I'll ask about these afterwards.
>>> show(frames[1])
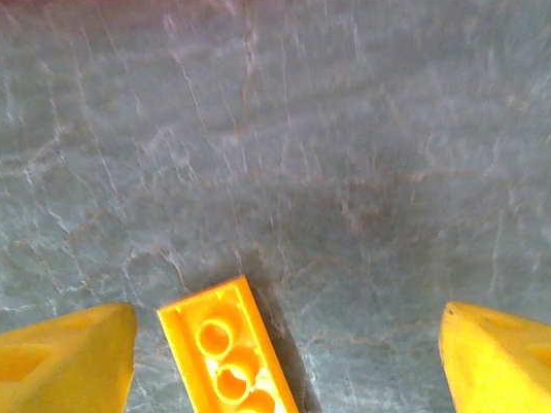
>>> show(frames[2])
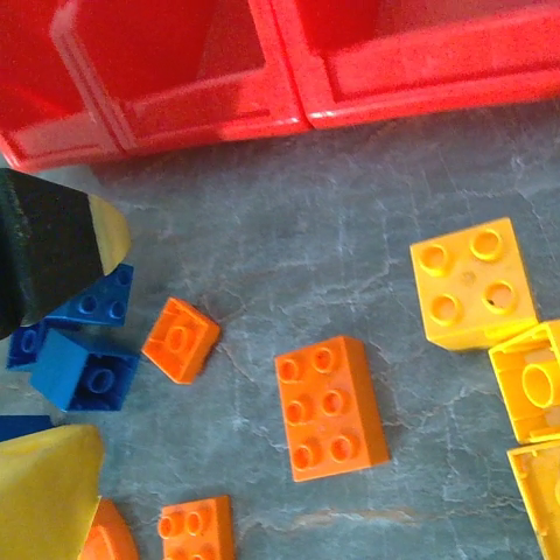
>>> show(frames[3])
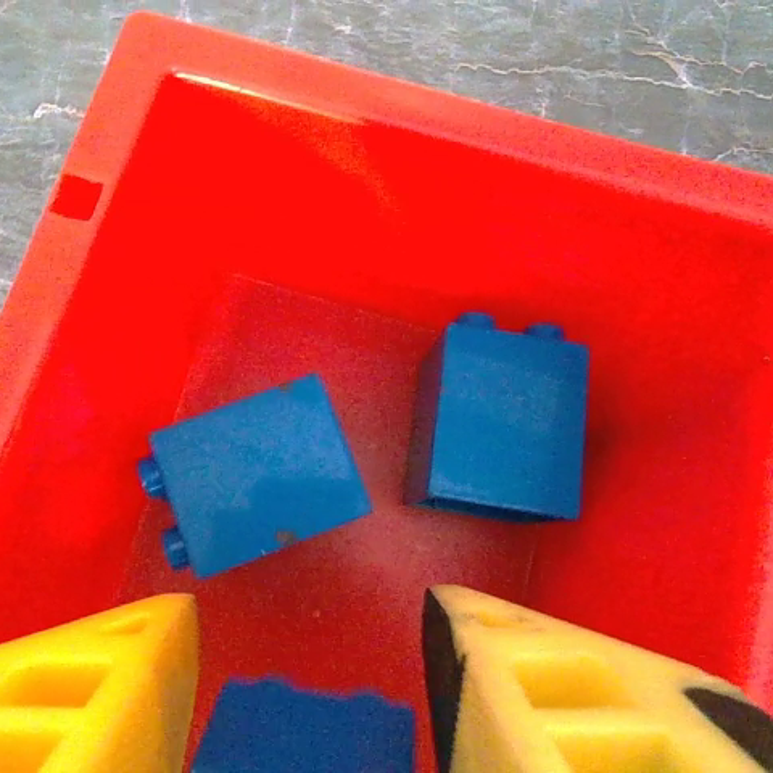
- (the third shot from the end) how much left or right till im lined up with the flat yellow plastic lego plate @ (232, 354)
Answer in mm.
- Left 19 millimeters.
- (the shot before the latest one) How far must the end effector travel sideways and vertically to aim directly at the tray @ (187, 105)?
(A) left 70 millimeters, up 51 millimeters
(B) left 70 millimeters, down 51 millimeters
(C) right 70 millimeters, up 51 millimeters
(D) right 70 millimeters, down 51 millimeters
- (A)
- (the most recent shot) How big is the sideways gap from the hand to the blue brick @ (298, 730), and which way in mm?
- Left 1 millimeter.
